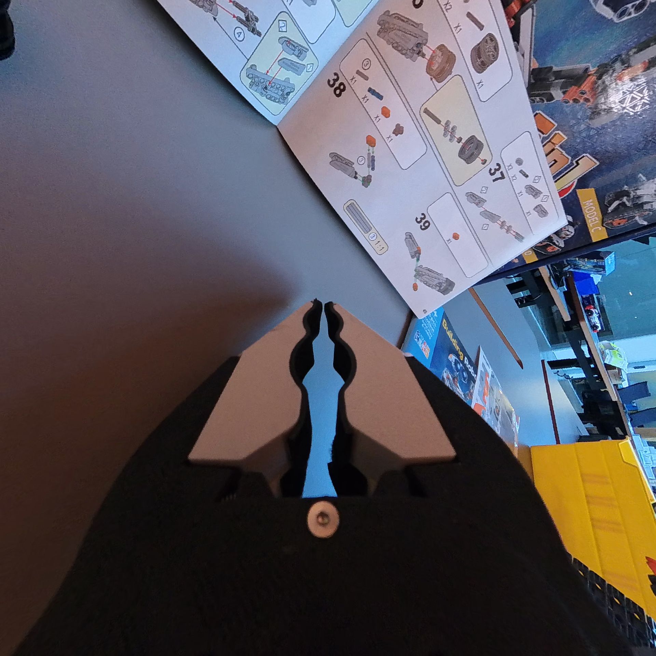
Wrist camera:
<question>How much distance separates the camera from the surface at x=654, y=578?
(A) 4.0 inches
(B) 7.2 inches</question>
<answer>(B) 7.2 inches</answer>
<question>Compare the surface at x=244, y=325 with the surface at x=53, y=368: which one is closer to the camera?
(A) the surface at x=53, y=368
(B) the surface at x=244, y=325</question>
<answer>(A) the surface at x=53, y=368</answer>
<question>Compare the depth of the surface at x=278, y=25 and the surface at x=606, y=222. Which is farther?
(A) the surface at x=278, y=25
(B) the surface at x=606, y=222</question>
<answer>(B) the surface at x=606, y=222</answer>
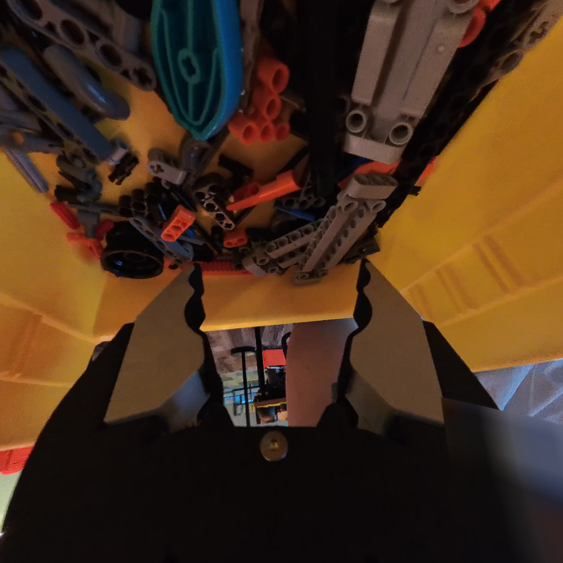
<question>How much distance separates the camera from the surface at x=350, y=418?
(A) 4.4 inches
(B) 2.3 inches</question>
<answer>(A) 4.4 inches</answer>
<question>Compare the surface at x=281, y=295 with the surface at x=52, y=265: which one is closer to the camera?
(A) the surface at x=281, y=295
(B) the surface at x=52, y=265</question>
<answer>(B) the surface at x=52, y=265</answer>
<question>Compare the depth of the surface at x=221, y=375 and the surface at x=274, y=375. Which is farther?
(A) the surface at x=274, y=375
(B) the surface at x=221, y=375</question>
<answer>(B) the surface at x=221, y=375</answer>
